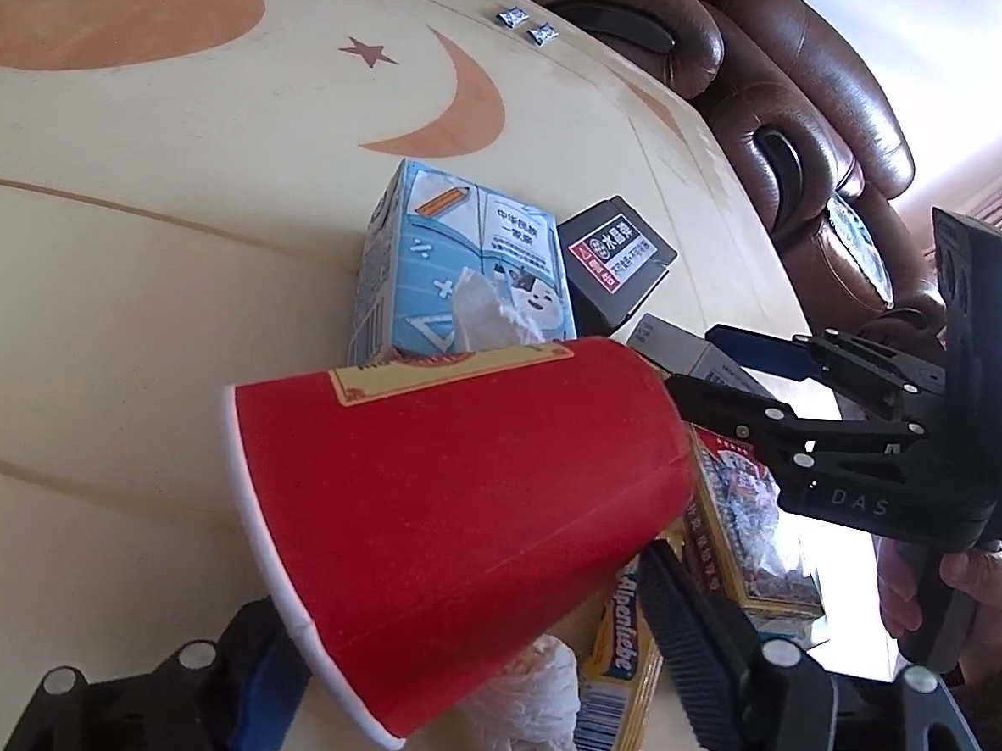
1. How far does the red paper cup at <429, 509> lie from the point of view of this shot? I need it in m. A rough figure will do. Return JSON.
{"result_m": 0.08}
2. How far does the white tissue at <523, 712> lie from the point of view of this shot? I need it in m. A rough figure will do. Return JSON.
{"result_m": 0.11}
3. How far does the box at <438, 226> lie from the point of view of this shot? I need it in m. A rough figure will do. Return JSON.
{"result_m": 0.16}
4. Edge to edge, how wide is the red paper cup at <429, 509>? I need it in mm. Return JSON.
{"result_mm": 60}
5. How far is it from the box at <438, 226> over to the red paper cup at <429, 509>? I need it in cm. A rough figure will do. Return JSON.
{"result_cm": 11}
